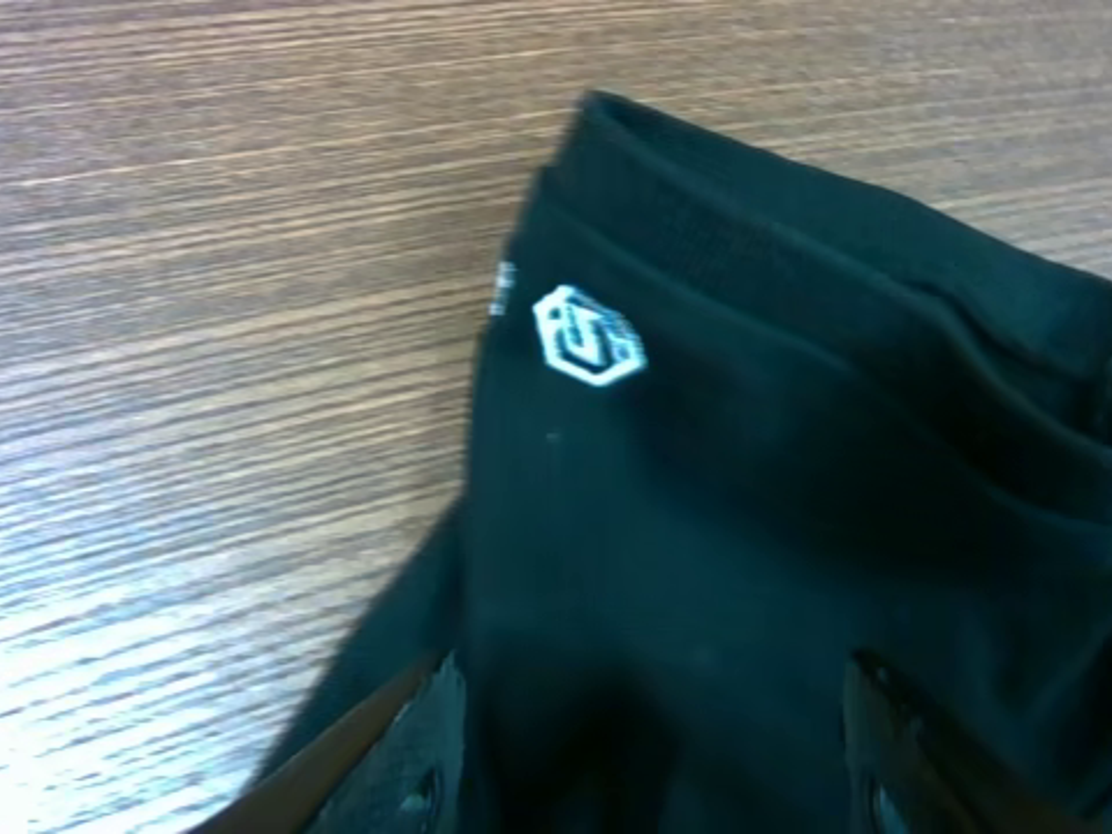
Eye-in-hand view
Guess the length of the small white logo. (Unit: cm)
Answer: 2.2
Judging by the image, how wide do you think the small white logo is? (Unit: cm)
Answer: 1.5
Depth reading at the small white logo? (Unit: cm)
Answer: 13.9
